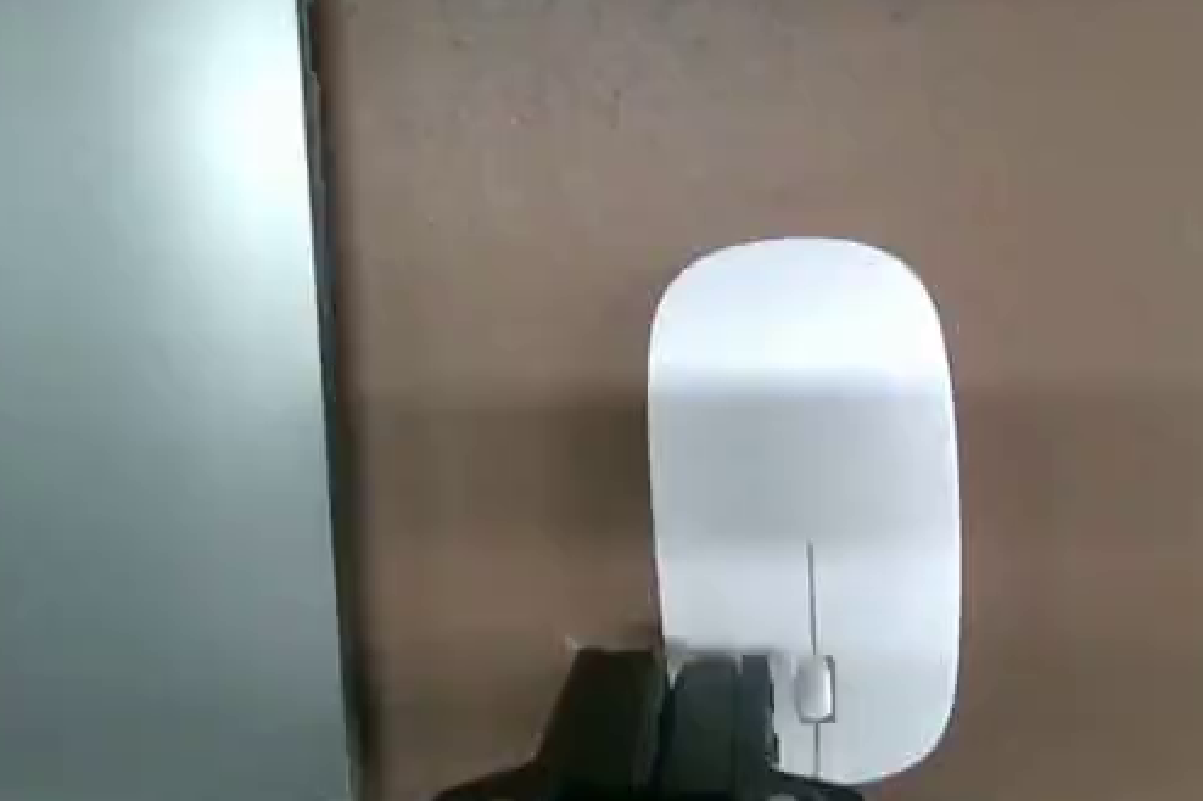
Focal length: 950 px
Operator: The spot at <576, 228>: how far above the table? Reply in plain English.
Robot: It's 0 millimeters up.
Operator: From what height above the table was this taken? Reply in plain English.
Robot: It's 191 millimeters up.
